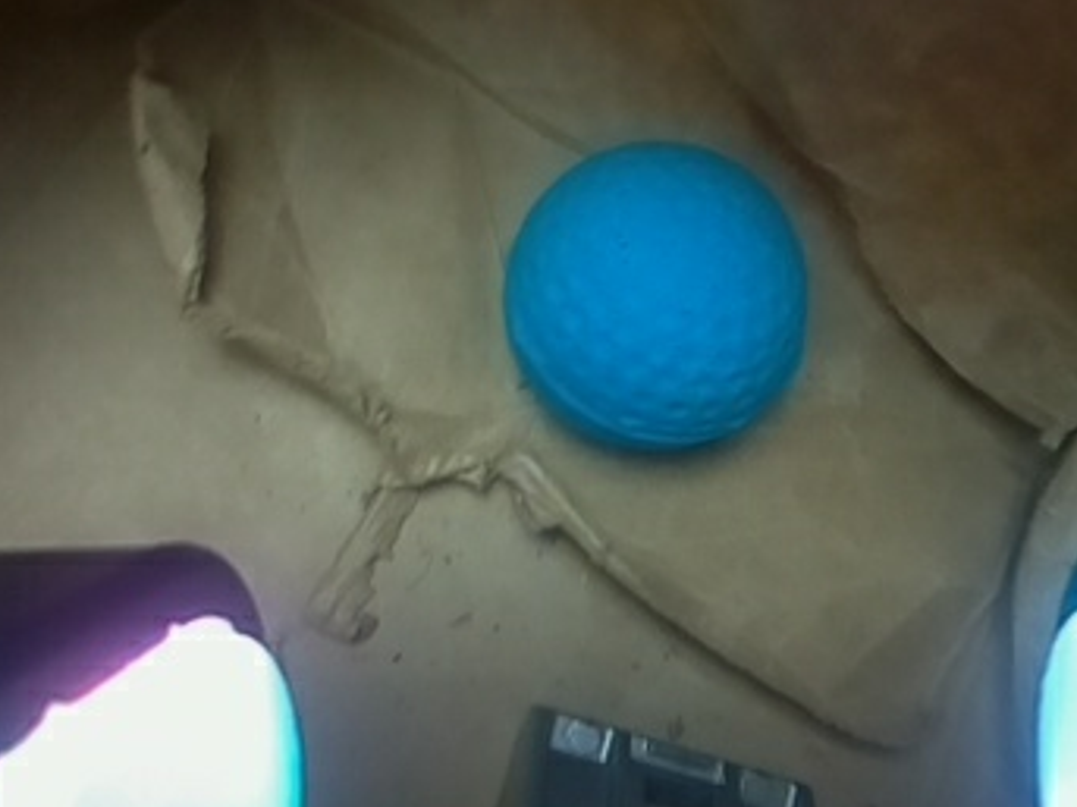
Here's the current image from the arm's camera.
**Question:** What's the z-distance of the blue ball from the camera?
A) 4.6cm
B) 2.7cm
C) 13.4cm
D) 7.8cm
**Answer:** C) 13.4cm

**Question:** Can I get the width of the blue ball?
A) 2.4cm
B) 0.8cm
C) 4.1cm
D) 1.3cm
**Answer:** C) 4.1cm

